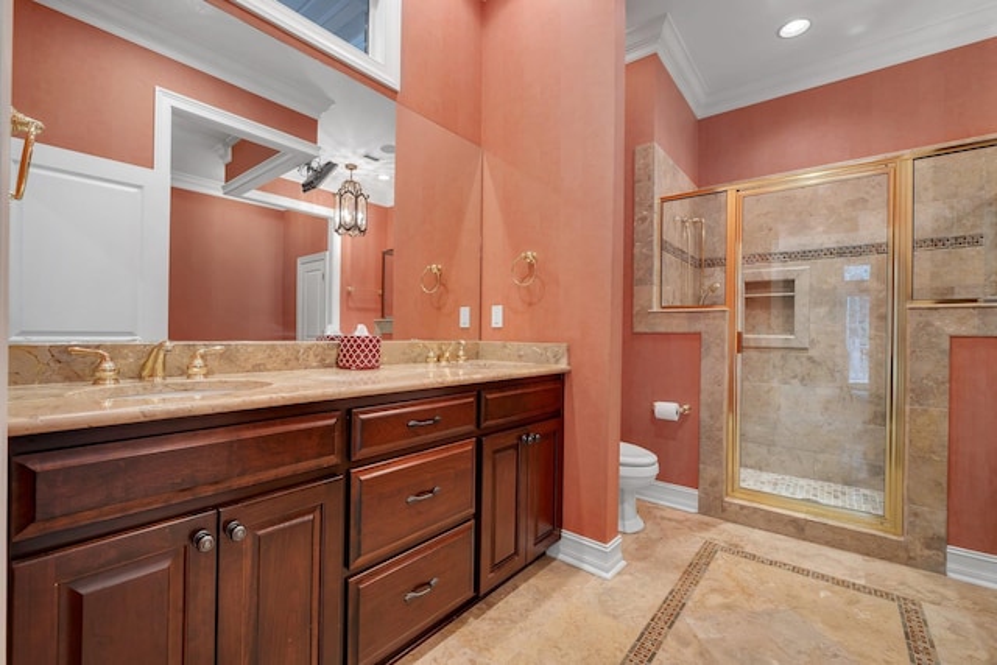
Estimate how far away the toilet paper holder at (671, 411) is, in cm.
267.6
